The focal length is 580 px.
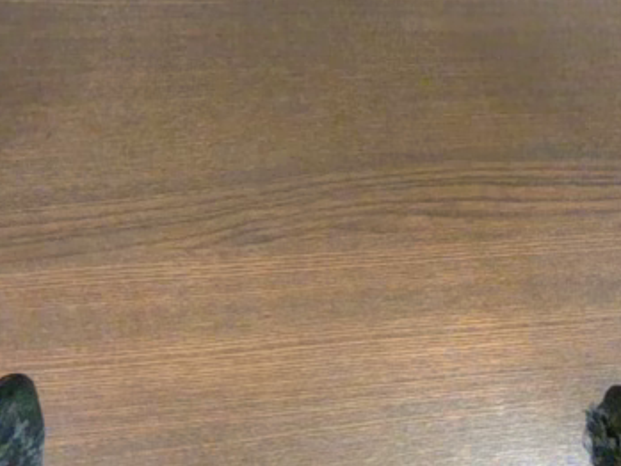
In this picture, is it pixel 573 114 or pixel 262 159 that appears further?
pixel 573 114

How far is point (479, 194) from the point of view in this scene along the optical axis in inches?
14.50

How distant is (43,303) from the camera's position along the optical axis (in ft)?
1.089

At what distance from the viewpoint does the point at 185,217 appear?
35.0 centimetres

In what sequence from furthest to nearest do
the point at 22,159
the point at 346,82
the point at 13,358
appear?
1. the point at 346,82
2. the point at 22,159
3. the point at 13,358

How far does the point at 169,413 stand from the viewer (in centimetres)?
32.3

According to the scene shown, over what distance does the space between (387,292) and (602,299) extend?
0.452 feet

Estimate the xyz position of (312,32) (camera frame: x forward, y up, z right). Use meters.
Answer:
(0.388, 0.137, 0.001)

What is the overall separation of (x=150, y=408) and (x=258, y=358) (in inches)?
2.52

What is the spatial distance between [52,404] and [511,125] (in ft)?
1.071

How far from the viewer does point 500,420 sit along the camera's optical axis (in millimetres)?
335

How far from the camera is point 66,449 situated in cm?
31.5

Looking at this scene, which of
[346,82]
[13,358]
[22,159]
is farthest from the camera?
[346,82]

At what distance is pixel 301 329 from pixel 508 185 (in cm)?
16.3

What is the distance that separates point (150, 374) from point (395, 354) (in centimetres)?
13.9

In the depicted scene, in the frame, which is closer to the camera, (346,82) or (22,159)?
(22,159)

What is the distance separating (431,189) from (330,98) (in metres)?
0.089

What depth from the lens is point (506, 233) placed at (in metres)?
0.363

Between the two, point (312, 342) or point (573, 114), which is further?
point (573, 114)

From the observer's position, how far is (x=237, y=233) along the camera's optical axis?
0.350 m

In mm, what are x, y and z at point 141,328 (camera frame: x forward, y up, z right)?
(333, -54, -95)

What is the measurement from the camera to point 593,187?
1.231 feet

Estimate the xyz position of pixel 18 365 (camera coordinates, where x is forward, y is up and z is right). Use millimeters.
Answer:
(323, -72, -159)
